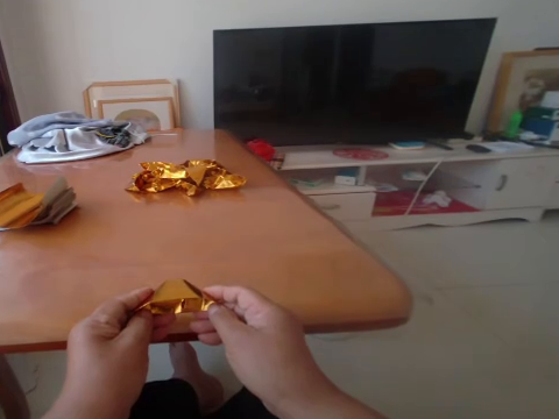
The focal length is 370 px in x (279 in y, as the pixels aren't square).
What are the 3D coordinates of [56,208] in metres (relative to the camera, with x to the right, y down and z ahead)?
(-0.398, 0.007, 0.606)

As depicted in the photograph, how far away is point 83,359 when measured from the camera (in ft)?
0.993

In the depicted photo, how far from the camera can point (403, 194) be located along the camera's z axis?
2.360m

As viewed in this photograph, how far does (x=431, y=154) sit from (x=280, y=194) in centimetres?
150.0

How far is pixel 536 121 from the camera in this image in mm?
2431

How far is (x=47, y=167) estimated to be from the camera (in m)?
1.114

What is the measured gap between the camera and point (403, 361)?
1.219 metres

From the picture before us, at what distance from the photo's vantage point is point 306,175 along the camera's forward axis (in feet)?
6.207

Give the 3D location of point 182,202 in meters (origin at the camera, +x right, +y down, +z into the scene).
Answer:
(-0.202, -0.016, 0.781)

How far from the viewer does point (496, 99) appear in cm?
241.1

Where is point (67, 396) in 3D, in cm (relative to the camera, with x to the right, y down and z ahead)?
(-15.9, 18.9, 28.0)

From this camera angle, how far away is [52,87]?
153.1cm

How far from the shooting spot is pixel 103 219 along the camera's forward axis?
656mm
